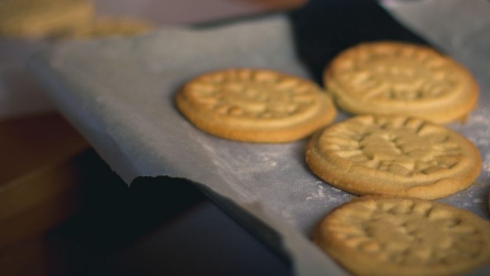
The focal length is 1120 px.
Of the blurred cookie in background at pixel <108, 28> and the cookie with crosshatch pattern at pixel <394, 157>, the one with the larger depth is the blurred cookie in background.
Of the surface at <169, 87> and the surface at <321, 206>, the one with the larger depth is the surface at <169, 87>.
Judging by eye, the surface at <367, 139> is 52.2 centimetres from the camera.
The segment joining the blurred cookie in background at pixel <108, 28> and the cookie with crosshatch pattern at pixel <394, 157> has a length of 24.2 centimetres.
The surface at <135, 83> lies at roughly 55.5 centimetres from the camera.
